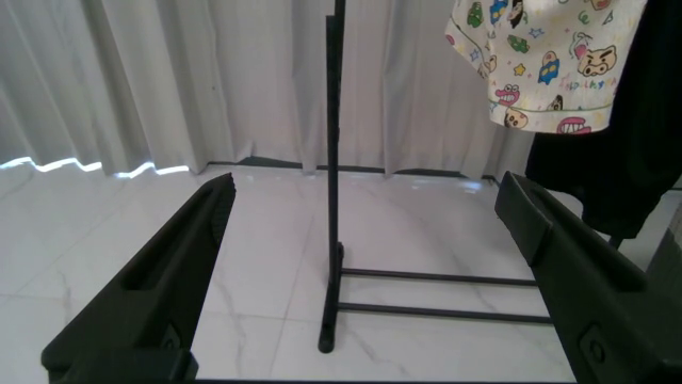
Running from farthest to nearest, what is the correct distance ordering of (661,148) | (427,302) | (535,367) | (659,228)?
1. (659,228)
2. (427,302)
3. (535,367)
4. (661,148)

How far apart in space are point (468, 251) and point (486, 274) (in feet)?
0.377

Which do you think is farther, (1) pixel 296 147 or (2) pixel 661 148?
(1) pixel 296 147

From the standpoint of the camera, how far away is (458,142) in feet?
5.189

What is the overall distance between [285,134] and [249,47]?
0.403 m

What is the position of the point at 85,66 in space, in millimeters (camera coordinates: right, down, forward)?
(-1006, -504, 1362)

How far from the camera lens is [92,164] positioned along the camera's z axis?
63.61 inches

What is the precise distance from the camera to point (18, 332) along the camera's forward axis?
2.895 feet

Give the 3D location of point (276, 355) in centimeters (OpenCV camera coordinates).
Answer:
(-15.5, 40.0, 85.3)

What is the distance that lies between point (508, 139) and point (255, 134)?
1146mm

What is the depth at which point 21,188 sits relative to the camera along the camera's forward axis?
145.2 centimetres

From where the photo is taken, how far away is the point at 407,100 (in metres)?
1.523

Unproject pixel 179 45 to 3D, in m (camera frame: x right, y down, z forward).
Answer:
(-0.652, -0.606, 1.408)

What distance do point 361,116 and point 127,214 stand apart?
3.395 ft

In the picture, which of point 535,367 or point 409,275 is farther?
point 409,275

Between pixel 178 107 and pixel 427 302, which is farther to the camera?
pixel 178 107

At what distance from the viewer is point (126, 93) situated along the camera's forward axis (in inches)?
57.75

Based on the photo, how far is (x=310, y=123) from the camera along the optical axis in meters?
1.567

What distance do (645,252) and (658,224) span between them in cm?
24.2

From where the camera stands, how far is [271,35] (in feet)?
4.568

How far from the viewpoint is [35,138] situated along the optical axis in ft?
5.127

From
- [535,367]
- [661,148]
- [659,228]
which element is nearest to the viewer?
[661,148]

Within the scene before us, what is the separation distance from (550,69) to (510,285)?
711mm
